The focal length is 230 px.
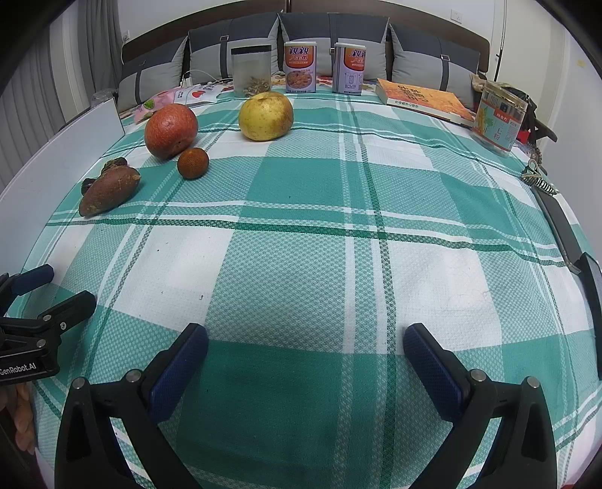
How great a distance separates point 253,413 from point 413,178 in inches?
8.68

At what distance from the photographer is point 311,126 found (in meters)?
0.261

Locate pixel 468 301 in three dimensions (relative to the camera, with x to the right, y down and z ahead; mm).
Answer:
(103, 27, 117)

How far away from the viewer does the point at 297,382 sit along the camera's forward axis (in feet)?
0.313

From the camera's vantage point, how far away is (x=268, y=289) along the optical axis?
125 mm

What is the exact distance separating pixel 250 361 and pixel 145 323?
0.069 m

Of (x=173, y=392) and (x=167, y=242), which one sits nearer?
(x=173, y=392)

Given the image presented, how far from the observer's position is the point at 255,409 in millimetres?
87

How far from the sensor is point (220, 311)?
0.117m

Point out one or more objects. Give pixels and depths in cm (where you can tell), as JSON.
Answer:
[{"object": "smartphone", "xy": [564, 233]}, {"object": "labelled jar", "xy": [499, 117]}, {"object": "clear jar", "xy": [251, 72]}, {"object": "book", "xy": [424, 98], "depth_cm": 34.8}]

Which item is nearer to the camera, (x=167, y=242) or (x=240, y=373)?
(x=240, y=373)

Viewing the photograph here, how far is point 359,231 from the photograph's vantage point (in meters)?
0.151

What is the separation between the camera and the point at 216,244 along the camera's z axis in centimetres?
14.5

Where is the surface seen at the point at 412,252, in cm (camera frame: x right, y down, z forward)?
(7.1, -0.4, 14.0)

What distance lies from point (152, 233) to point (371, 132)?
10.52 inches

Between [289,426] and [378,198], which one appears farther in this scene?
[378,198]

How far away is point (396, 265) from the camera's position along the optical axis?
13.4cm
